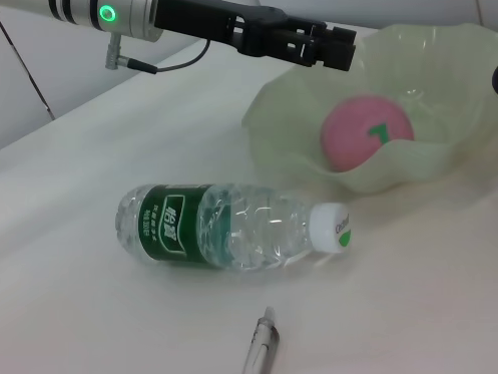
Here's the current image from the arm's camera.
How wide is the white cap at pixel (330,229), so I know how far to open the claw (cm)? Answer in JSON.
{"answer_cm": 3}

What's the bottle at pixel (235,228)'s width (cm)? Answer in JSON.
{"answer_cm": 6}

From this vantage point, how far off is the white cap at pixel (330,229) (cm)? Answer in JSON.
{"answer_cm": 39}

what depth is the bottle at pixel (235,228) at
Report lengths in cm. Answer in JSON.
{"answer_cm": 41}

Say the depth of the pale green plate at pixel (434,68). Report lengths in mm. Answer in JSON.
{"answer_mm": 533}

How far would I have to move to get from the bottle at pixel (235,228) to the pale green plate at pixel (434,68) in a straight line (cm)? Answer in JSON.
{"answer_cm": 25}

